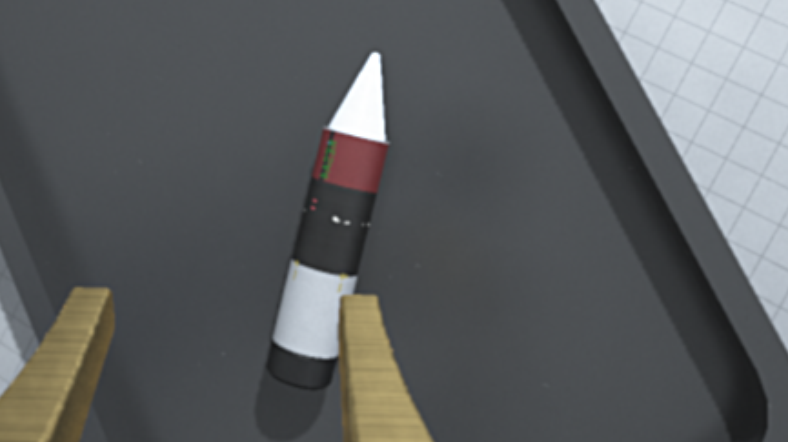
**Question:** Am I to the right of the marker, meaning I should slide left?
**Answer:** Nope.

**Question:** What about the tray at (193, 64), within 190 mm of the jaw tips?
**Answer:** Yep.

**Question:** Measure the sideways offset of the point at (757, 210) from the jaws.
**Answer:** 128 mm right.

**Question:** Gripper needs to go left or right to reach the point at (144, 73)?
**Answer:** Left.

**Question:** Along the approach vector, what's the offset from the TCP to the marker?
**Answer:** ~63 mm.

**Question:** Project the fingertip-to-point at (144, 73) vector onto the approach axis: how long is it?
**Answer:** ~111 mm.

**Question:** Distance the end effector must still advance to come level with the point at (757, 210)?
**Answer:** ~65 mm.

